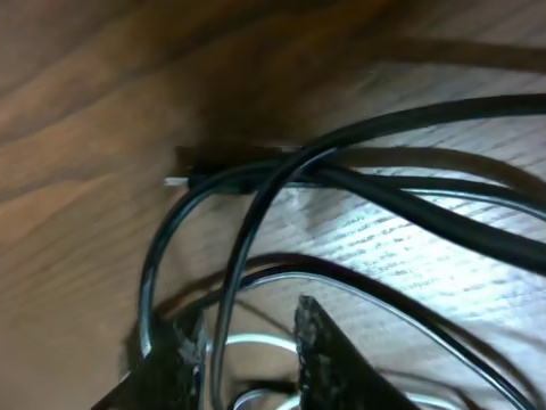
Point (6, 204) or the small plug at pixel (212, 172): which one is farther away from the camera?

My answer is point (6, 204).

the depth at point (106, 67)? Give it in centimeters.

Somewhere near 9.8 centimeters.

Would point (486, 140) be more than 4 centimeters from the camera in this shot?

Yes

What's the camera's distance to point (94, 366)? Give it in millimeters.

Roughly 176 millimeters from the viewpoint.

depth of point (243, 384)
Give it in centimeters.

Approximately 15.9 centimeters.

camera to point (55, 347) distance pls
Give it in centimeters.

Looks like 17.4 centimeters.

